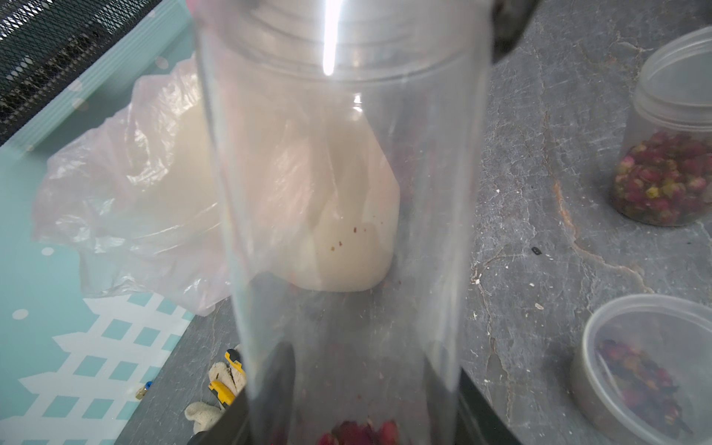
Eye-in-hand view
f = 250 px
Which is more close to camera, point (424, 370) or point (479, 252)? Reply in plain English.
In this photo, of point (424, 370) and point (479, 252), the one closer to the camera is point (424, 370).
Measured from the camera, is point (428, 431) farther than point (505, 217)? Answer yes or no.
No
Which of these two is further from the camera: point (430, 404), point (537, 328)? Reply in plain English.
Of the two, point (430, 404) and point (537, 328), the farther is point (537, 328).
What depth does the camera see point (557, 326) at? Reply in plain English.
Point (557, 326) sits 0.211 m from the camera.
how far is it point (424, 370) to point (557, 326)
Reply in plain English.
A straight line from point (424, 370) to point (557, 326) would be 0.197 m long.
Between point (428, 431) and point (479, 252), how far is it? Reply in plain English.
The real-world distance between point (479, 252) and point (428, 431) is approximately 0.232 m.
